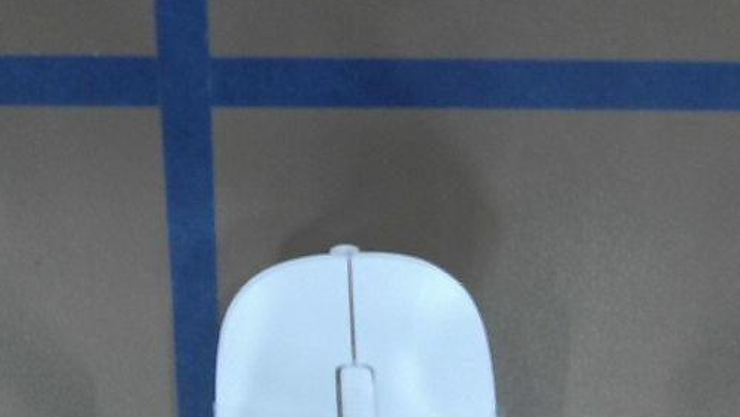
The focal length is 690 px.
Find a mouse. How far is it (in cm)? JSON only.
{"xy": [358, 408], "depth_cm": 13.9}
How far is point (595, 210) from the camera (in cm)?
14.8
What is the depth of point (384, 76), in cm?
13.7
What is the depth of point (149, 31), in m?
0.133
